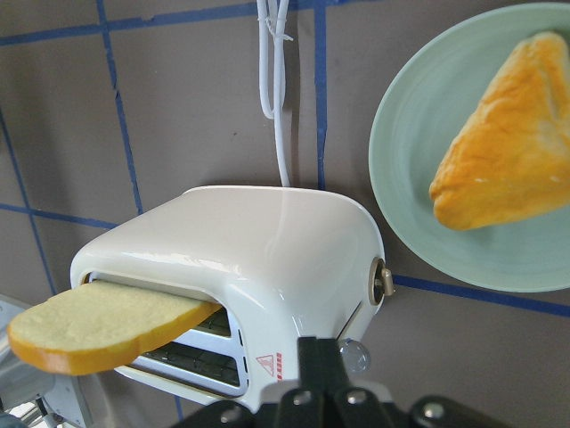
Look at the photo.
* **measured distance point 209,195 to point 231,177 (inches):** 1.6
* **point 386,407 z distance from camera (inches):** 4.5
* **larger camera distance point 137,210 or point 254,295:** point 137,210
